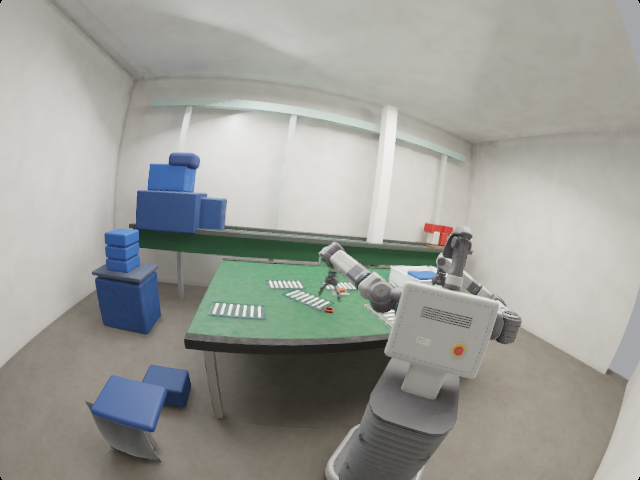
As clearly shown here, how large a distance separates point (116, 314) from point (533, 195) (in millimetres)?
5793

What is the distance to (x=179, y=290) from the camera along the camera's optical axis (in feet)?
8.938

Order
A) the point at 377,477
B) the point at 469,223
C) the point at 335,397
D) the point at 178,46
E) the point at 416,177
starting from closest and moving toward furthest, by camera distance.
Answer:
1. the point at 377,477
2. the point at 335,397
3. the point at 178,46
4. the point at 416,177
5. the point at 469,223

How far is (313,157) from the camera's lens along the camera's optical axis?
337.1cm

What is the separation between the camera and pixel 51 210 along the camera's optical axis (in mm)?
1362

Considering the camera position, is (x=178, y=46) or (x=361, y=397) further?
(x=178, y=46)

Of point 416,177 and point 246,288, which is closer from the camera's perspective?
point 246,288

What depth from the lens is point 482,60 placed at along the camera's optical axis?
5.079ft

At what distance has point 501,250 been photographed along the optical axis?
3.414m

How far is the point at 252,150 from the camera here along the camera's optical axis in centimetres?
314.0

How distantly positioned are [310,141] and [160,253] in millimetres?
2806

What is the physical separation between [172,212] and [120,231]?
64.6 cm

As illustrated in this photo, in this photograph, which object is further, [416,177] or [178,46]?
[416,177]

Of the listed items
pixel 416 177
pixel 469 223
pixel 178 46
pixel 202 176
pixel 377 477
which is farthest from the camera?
pixel 469 223

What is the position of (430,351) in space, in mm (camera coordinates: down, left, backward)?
(370, -366, -679)

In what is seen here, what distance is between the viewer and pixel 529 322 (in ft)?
8.645

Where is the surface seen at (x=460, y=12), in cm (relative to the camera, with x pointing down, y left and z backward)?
(-180.5, -111.5, -104.4)

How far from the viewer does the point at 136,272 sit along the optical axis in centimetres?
184.0

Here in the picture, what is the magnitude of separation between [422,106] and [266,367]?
4.008 metres

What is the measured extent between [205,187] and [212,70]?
172.6cm

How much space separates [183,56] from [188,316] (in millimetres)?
3242

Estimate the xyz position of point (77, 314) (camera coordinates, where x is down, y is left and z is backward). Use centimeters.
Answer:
(85.5, 278.1, -164.4)

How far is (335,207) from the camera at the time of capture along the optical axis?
141.57 inches
